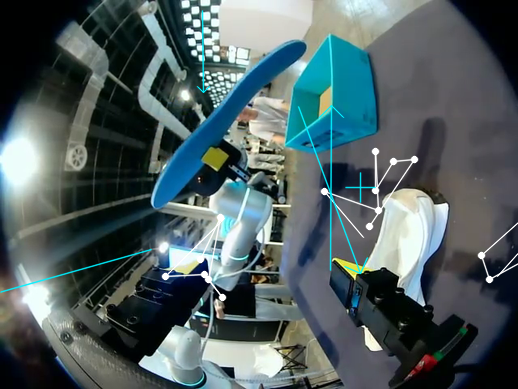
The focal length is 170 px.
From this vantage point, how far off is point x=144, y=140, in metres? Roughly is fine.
4.1 m.
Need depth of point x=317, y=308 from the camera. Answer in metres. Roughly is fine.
0.5 m.
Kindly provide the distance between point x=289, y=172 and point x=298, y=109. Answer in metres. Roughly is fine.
3.0 m.
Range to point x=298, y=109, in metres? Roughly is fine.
0.6 m.
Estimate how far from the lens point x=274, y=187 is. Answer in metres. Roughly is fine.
3.6 m.
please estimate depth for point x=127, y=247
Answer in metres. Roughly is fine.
3.7 m.
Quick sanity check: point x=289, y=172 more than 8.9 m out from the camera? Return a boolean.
False
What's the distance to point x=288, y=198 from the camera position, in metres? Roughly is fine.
3.6 m.
